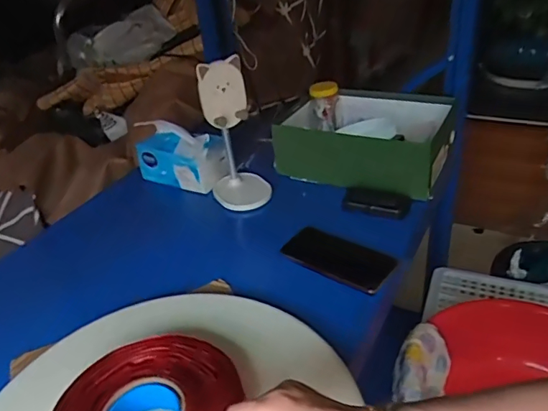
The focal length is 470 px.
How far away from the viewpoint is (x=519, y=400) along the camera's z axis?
339 millimetres

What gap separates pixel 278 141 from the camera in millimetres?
908

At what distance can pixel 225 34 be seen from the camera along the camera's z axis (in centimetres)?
114.8

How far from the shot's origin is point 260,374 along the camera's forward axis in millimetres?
537

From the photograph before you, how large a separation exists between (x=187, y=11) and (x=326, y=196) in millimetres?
977

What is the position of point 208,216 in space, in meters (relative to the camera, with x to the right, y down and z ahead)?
(-0.121, 0.021, 0.881)

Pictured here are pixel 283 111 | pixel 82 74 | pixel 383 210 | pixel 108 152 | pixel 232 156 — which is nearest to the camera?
pixel 383 210

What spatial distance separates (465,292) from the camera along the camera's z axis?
95.3 centimetres

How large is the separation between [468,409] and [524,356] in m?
0.492

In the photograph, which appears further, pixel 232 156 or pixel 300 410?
pixel 232 156

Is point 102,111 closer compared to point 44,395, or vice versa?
point 44,395

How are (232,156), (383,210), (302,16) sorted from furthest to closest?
(302,16) > (232,156) > (383,210)

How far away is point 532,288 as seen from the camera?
929 mm

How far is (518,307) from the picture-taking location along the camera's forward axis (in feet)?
2.462

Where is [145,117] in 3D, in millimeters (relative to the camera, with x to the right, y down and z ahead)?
(-322, -221, 1191)

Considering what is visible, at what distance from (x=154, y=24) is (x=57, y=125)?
448 millimetres

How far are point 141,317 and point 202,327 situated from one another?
0.260 ft

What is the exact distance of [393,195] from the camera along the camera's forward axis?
0.792 m

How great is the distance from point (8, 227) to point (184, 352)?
3.054ft

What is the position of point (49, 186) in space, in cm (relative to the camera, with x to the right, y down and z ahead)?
(-57.3, -4.8, 120.9)

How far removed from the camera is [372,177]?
2.816 ft

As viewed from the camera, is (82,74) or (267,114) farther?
(267,114)

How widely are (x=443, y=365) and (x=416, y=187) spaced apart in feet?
1.017
